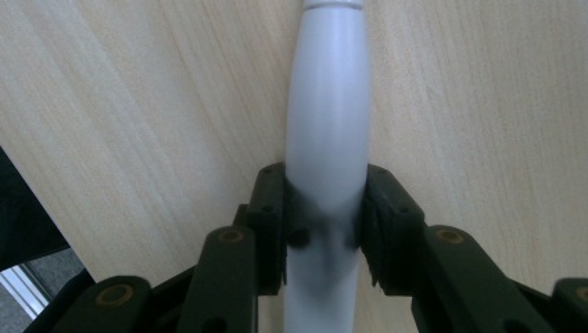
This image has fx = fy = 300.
The range from the camera to the spot at [15, 126] is 11 cm.
Relative to the camera, the slim white handle at [327, 125] sits at a depth of 8 cm.
Going straight from the slim white handle at [327, 125] to the spot at [125, 111] covers 8 cm.
Measured in 3D, the distance from the spot at [210, 171] to the spot at [15, 126] is 7 cm.
As far as I can tell, the spot at [515, 125] is 11 cm from the camera.
